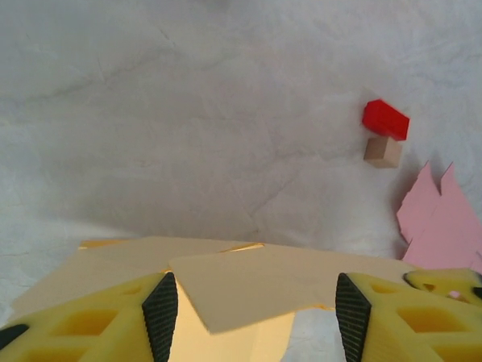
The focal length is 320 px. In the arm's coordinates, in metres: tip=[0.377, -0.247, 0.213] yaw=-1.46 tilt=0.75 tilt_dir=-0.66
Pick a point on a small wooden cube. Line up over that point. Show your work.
Small wooden cube: pixel (384, 150)
Where the gripper would land: (124, 226)
Gap right in the image ≈ 0.285 m
Gap up in the image ≈ 0.073 m
Image right, in the arm's axes = (cos(yaw), sin(yaw)) = (cos(-1.46), sin(-1.46)) = (0.111, -0.994)
Image up, in the arm's axes = (-sin(yaw), cos(yaw)) = (0.994, 0.111)
Move = gap right * image right + gap up * image up = 0.285 * (0.111, -0.994) + 0.073 * (0.994, 0.111) = (0.104, -0.275) m
New position = tip + move = (0.377, -0.247) + (0.104, -0.275) = (0.481, -0.522) m
Distance to move = sqrt(0.104^2 + (-0.275)^2) = 0.294 m
Already lined up (within 0.02 m)? 0.294 >= 0.02, so no
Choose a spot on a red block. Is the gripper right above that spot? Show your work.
Red block: pixel (382, 119)
Where the gripper would land: (124, 226)
Gap right in the image ≈ 0.290 m
Gap up in the image ≈ 0.112 m
Image right, in the arm's axes = (cos(yaw), sin(yaw)) = (cos(-1.46), sin(-1.46)) = (0.111, -0.994)
Image up, in the arm's axes = (-sin(yaw), cos(yaw)) = (0.994, 0.111)
Move = gap right * image right + gap up * image up = 0.290 * (0.111, -0.994) + 0.112 * (0.994, 0.111) = (0.144, -0.276) m
New position = tip + move = (0.377, -0.247) + (0.144, -0.276) = (0.521, -0.523) m
Distance to move = sqrt(0.144^2 + (-0.276)^2) = 0.311 m
Lined up (within 0.02 m)? 0.311 >= 0.02, so no
